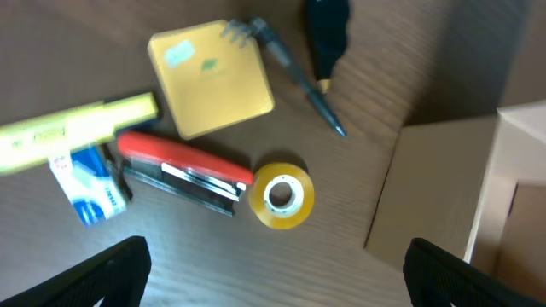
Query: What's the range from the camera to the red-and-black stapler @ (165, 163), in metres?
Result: 0.206
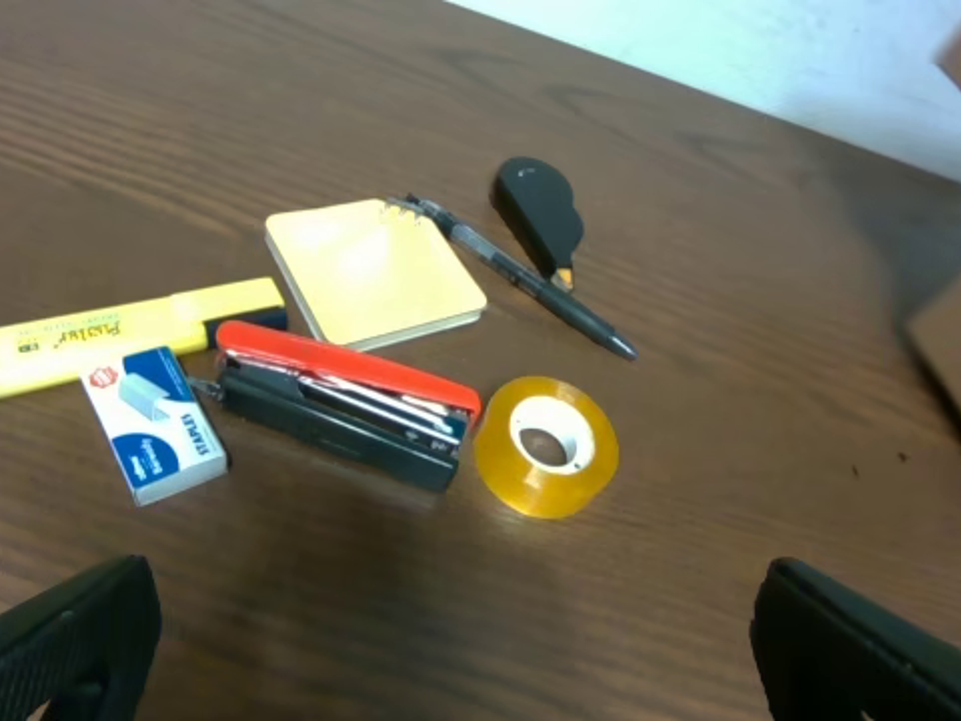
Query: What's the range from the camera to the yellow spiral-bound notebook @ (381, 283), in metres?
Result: 0.294
